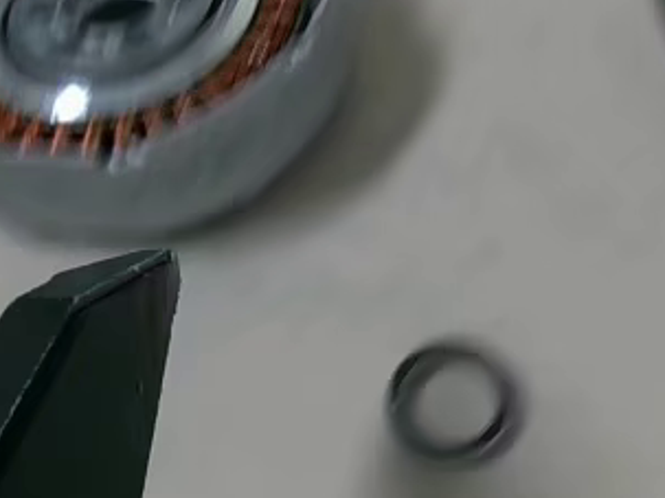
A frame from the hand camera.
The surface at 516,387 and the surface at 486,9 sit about 0.09 m from each other.
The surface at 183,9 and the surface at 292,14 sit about 0.02 m from each other.
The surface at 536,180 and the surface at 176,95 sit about 0.07 m from each other.
